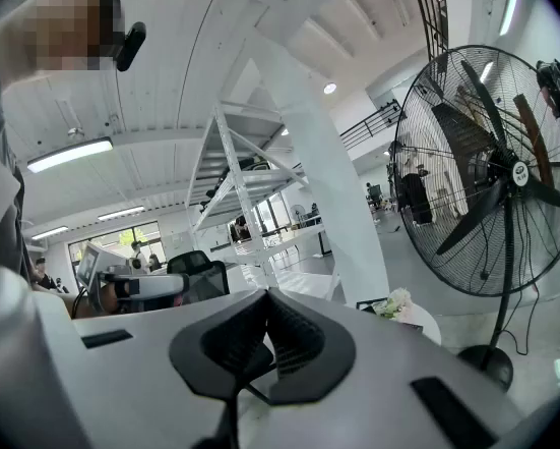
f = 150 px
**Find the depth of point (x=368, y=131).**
4.567 m.

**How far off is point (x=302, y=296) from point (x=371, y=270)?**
0.902 m.

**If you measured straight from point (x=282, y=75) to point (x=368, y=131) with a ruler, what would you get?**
5.438 m.

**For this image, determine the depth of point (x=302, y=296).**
0.097 m.

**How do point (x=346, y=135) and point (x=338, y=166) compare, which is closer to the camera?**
Point (x=338, y=166).

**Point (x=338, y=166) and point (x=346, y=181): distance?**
0.093 m.

